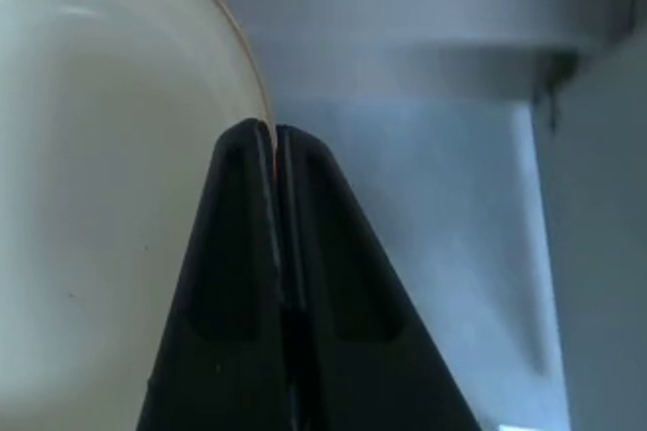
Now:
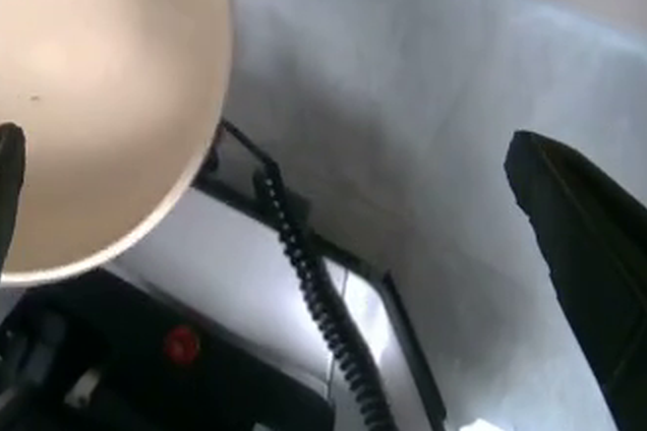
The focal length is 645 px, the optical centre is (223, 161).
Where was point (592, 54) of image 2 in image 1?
[400, 112]
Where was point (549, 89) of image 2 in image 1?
[383, 144]
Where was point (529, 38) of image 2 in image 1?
[357, 116]
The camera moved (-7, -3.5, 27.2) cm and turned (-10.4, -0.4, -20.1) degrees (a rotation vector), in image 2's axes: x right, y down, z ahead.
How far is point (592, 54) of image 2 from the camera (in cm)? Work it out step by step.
In image 1: (400, 112)
Lens distortion: small
With the camera's turn undone = (400, 112) rotated by (10.4, 0.4, 20.1) degrees = (436, 61)
Disparity in x = 436 - 592 = -156 px
Pixels from centre = 436 - 223 = 213 px
Depth = (focal length * move right - pixels from centre * move ahead) / disparity = (645 * (-7) - 213 * 27.2) / (-156) = (-4515 - 5793.6) / (-156) = -10308.6 / (-156) = 66.1 cm
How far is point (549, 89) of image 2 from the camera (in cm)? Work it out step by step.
In image 1: (383, 144)
Lens distortion: small
With the camera's turn undone = (383, 144) rotated by (10.4, 0.4, 20.1) degrees = (406, 86)
Disparity in x = 406 - 549 = -143 px
Pixels from centre = 406 - 223 = 183 px
Depth = (focal length * move right - pixels from centre * move ahead) / disparity = (645 * (-7) - 183 * 27.2) / (-143) = (-4515 - 4977.6) / (-143) = -9492.6 / (-143) = 66.4 cm
